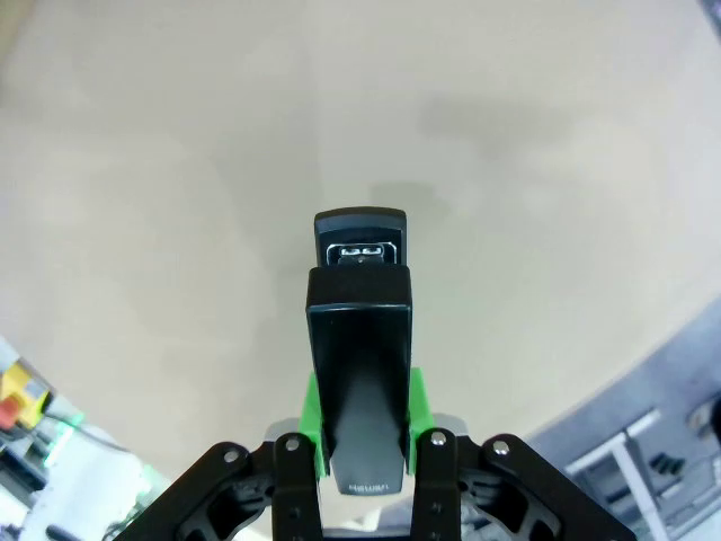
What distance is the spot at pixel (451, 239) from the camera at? 8.9 inches
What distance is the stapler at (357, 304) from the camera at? 3.9 inches
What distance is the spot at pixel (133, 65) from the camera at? 7.2 inches
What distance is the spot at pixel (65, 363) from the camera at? 11.4 inches
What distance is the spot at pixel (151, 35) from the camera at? 6.9 inches
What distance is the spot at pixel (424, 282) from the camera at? 9.4 inches
